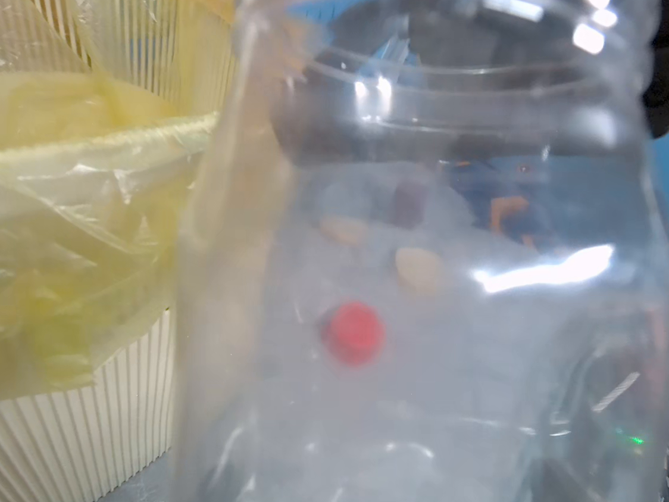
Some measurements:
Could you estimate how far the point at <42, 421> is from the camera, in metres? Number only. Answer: 0.206
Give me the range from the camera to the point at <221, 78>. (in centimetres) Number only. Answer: 29.1
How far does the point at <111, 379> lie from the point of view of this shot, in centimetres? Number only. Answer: 22.0
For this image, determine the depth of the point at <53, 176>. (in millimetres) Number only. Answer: 110
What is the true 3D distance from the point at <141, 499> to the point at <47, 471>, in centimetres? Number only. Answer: 10.2
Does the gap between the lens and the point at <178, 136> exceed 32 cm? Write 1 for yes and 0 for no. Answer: 0
